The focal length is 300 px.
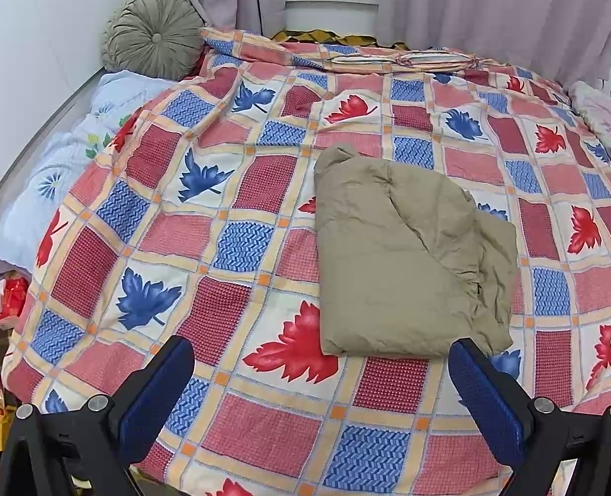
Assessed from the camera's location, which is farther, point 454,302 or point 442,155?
point 442,155

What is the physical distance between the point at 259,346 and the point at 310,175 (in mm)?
347

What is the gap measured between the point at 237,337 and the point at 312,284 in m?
0.143

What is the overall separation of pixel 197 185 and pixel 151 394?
56.8 cm

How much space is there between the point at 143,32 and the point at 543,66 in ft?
4.795

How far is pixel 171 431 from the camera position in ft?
1.154

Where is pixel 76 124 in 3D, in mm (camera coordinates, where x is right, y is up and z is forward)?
(-606, 324, 583)

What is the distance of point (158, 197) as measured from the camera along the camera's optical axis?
0.566 m

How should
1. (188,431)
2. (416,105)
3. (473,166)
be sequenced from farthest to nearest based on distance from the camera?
(416,105) → (473,166) → (188,431)

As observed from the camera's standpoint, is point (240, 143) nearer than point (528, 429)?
No

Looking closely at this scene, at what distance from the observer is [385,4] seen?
76.7cm

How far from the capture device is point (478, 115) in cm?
67.1

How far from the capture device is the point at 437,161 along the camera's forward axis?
61.8 cm

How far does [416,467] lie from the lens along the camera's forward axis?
0.307 meters

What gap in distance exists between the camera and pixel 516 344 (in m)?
0.398

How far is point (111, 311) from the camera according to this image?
0.456m

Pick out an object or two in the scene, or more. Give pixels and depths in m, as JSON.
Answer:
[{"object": "round olive pleated cushion", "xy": [151, 35], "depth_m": 0.692}, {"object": "khaki-green padded garment", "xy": [408, 260], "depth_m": 0.388}]

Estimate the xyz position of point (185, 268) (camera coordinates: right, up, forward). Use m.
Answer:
(-0.210, -0.036, 0.503)
